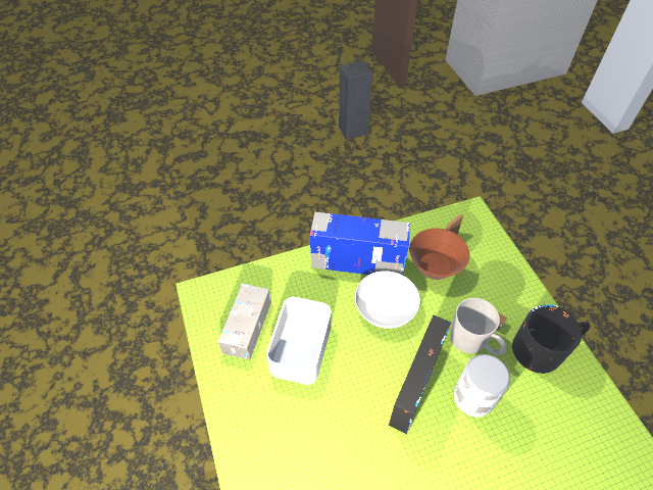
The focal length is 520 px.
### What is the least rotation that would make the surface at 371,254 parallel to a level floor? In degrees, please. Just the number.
90

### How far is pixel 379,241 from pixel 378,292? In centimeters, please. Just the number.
12

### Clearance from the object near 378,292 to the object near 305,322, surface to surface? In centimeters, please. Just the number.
6

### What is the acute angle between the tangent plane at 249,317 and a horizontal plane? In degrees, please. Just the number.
0

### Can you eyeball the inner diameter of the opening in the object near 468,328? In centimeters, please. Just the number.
8

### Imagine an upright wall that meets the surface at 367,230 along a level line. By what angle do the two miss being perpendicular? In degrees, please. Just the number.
0

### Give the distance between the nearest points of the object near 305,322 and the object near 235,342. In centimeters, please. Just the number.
4

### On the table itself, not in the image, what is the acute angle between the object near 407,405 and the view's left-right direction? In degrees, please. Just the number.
63

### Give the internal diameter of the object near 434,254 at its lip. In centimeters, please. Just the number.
12

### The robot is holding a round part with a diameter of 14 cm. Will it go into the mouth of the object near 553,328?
no

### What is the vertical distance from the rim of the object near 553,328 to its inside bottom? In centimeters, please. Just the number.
9

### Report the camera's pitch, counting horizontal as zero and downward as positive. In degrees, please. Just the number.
53

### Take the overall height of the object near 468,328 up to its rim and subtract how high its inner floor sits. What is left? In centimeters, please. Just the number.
8

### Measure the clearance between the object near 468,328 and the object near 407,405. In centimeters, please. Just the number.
2

